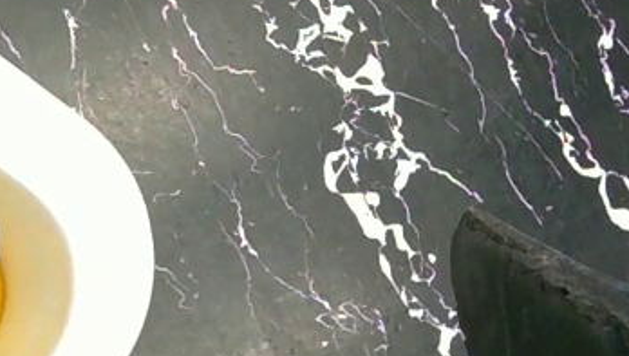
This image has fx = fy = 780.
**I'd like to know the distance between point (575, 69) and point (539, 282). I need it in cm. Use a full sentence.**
The actual distance between point (575, 69) and point (539, 282) is close to 37.5 cm.

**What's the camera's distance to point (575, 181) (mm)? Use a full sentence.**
Point (575, 181) lies at roughly 447 mm from the camera.

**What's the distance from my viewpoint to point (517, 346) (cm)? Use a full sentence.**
From the lens, point (517, 346) is about 11.8 cm away.

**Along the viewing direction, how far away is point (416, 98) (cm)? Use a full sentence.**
From the lens, point (416, 98) is about 41.0 cm away.

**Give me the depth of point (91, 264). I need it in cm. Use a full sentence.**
From the lens, point (91, 264) is about 18.7 cm away.

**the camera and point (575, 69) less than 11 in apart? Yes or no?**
No

